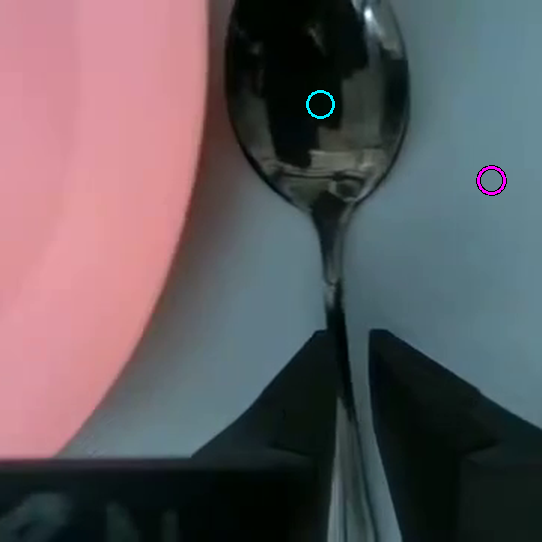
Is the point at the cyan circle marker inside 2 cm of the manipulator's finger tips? no
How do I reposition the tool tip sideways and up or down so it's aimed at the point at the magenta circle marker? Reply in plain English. 2.8 cm to the right and 3.8 cm up should do it.
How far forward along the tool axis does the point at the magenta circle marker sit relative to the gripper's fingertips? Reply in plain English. 0.9 cm from the fingertips.
